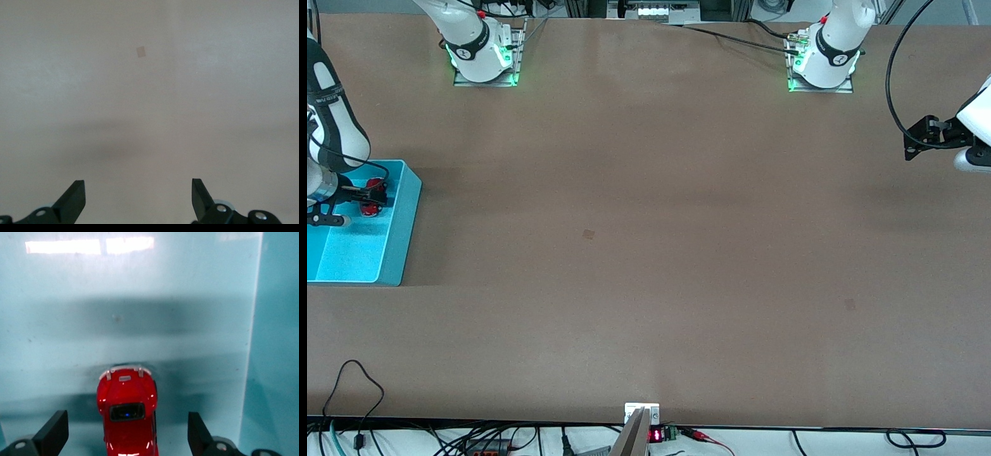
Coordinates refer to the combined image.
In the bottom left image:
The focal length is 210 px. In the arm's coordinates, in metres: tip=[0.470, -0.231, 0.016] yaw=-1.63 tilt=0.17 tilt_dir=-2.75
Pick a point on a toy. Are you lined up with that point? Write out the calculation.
Toy: pixel (127, 421)
Where the gripper would land: (129, 417)
Gap right in the picture ≈ -0.002 m
Gap up in the picture ≈ 0.010 m
Picture right, in the arm's axes = (cos(yaw), sin(yaw)) = (cos(-1.63), sin(-1.63)) = (-0.059, -0.998)
Picture up, in the arm's axes = (-sin(yaw), cos(yaw)) = (0.998, -0.059)
Move = gap right * picture right + gap up * picture up = -0.002 * (-0.059, -0.998) + 0.010 * (0.998, -0.059) = (0.010, 0.001) m
Target = tip + move = (0.470, -0.231) + (0.010, 0.001) = (0.480, -0.230) m
Distance to move = sqrt(0.010^2 + 0.001^2) = 0.010 m
Lined up (within 0.02 m)? 0.010 < 0.02, so yes
